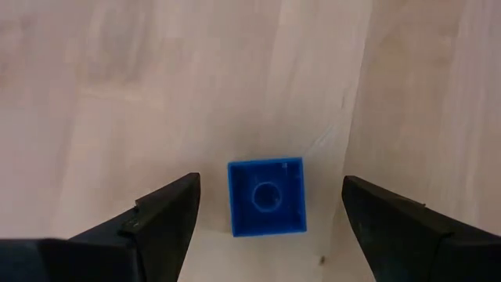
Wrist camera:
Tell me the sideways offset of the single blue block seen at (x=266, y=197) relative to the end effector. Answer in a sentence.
Lining my fingers up with the single blue block seen at (x=266, y=197) takes a sideways move of 4 millimetres left.
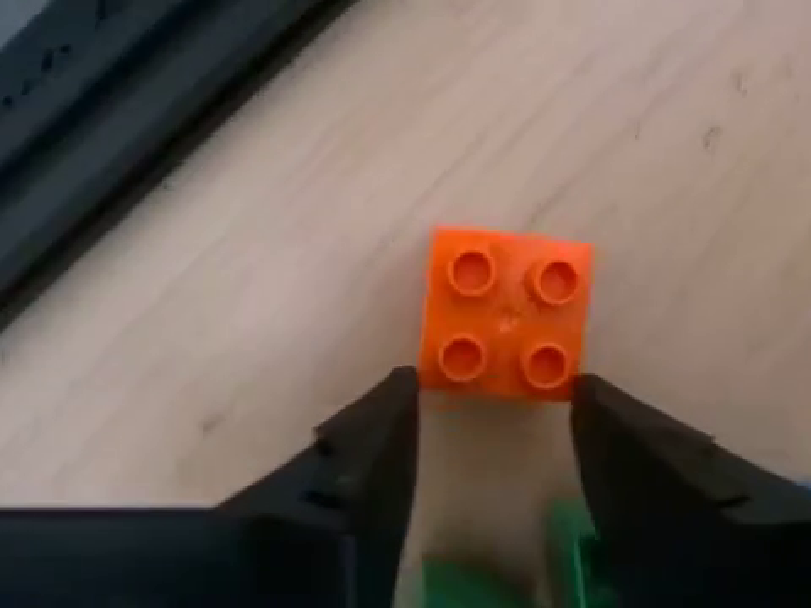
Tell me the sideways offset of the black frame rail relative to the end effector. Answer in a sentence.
Lining my fingers up with the black frame rail takes a sideways move of 86 millimetres left.
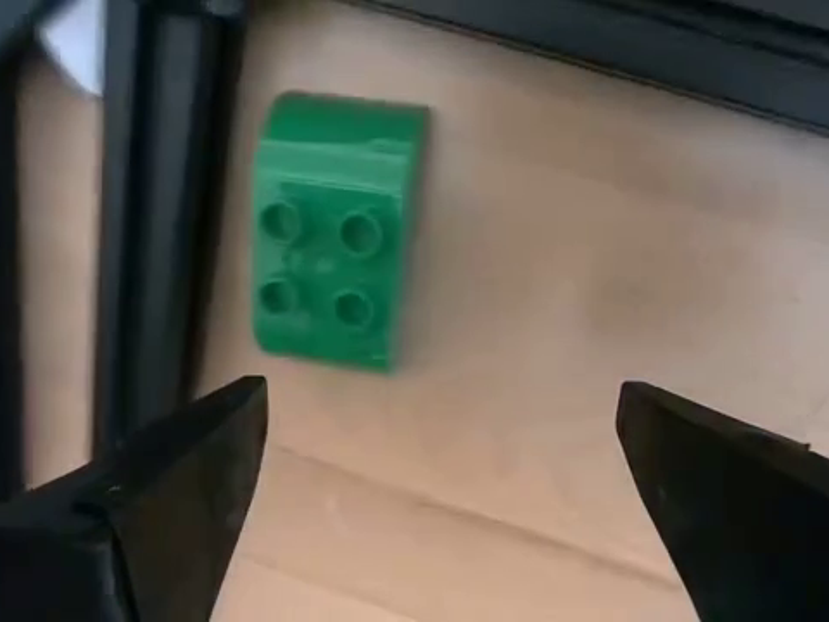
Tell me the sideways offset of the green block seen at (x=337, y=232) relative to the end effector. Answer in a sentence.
Lining my fingers up with the green block seen at (x=337, y=232) takes a sideways move of 22 millimetres left.
